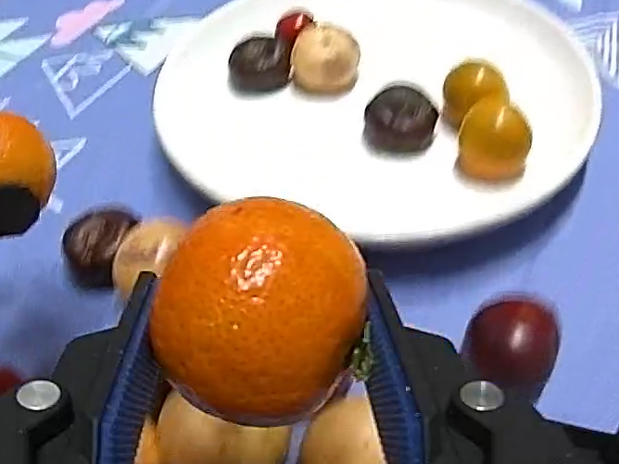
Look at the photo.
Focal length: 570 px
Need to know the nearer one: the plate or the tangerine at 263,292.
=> The tangerine.
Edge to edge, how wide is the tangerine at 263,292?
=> ~1.5 in.
